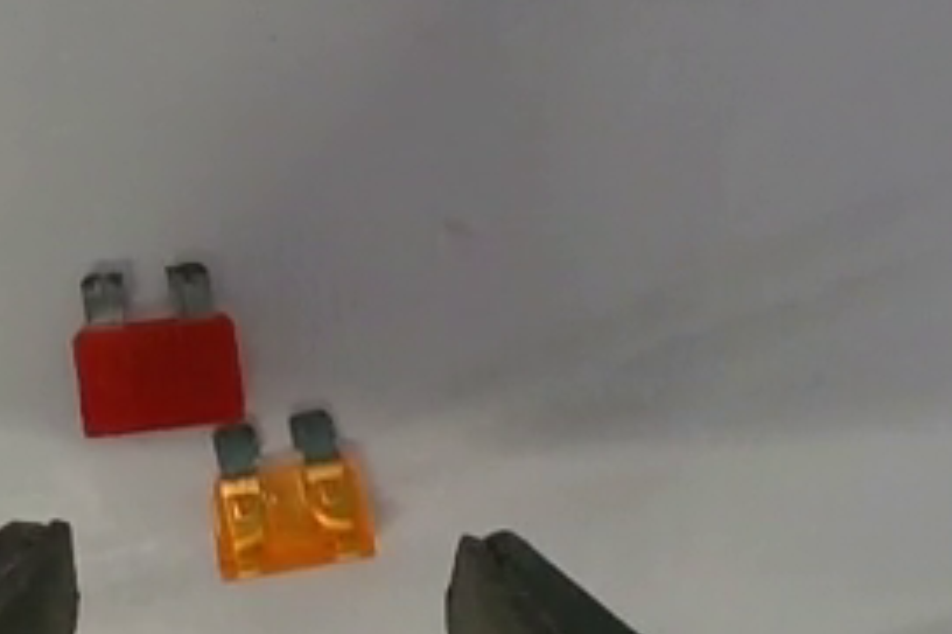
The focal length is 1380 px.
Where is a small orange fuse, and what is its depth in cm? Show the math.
Location: (295, 513)
Endpoints: (215, 504), (364, 480)
Span in pixels = sqrt((364 - 215)^2 + (504 - 480)^2) = 151 px
Actual span ≈ 1.8 cm
Depth = focal length * actual span / span in pixels = 1380 * 1.8 / 151 = 16.5 cm
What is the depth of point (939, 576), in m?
0.17
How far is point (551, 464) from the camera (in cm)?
16.4
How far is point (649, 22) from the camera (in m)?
0.15
